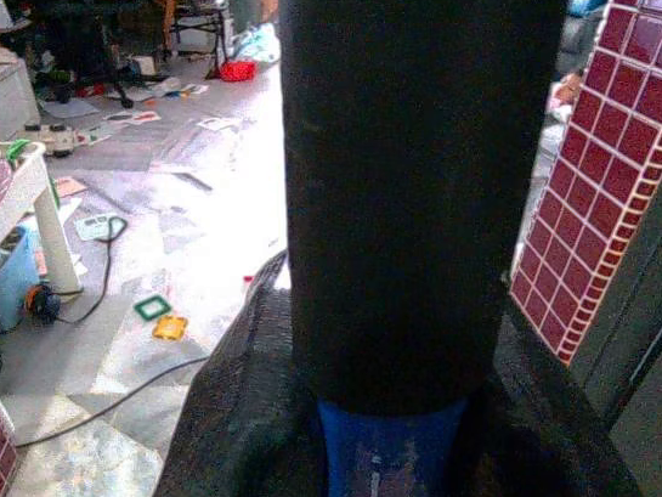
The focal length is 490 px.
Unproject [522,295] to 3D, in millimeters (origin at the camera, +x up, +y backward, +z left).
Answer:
(-75, -799, -306)

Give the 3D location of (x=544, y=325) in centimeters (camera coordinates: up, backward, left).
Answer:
(-11.2, -73.8, -31.5)

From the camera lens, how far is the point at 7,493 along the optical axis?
863 millimetres

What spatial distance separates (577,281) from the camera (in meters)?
0.657

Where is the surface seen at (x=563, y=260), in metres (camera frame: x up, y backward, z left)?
(-0.016, -0.686, -0.319)

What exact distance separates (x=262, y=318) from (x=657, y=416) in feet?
2.766

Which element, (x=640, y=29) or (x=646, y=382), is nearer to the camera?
(x=640, y=29)

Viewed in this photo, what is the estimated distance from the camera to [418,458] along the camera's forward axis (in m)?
0.064

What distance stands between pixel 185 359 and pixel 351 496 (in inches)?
44.28

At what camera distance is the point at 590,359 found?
0.680 m

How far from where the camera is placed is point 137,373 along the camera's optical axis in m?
1.079

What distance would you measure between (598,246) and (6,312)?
3.860 feet

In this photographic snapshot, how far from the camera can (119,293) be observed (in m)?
1.273

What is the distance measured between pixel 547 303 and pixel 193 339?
0.786 m

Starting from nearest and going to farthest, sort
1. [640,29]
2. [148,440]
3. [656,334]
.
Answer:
[640,29]
[656,334]
[148,440]

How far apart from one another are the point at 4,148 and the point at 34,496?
2.247ft

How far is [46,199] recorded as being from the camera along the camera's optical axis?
3.586 feet

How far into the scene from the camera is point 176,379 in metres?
1.073

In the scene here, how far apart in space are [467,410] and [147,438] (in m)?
1.033

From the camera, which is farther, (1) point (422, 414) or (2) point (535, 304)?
(2) point (535, 304)

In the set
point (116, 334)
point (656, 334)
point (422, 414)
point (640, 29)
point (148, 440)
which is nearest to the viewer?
point (422, 414)

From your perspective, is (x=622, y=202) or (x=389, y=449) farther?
(x=622, y=202)

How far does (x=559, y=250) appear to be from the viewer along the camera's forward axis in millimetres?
691
